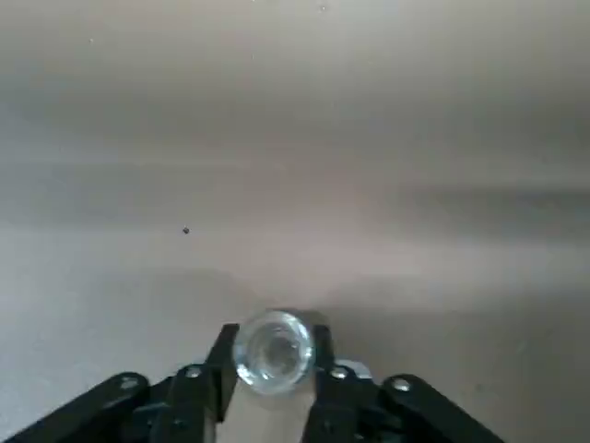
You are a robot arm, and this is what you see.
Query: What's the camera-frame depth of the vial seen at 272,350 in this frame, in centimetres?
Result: It's roughly 13.8 cm from the lens.
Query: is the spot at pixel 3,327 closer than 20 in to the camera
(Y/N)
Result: Y
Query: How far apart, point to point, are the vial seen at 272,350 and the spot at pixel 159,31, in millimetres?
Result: Close to 211 mm.
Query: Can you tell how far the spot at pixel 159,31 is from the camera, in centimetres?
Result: Around 22.8 cm.
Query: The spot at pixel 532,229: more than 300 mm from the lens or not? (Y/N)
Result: N
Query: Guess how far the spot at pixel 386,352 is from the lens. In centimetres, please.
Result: It's 18.0 cm away.
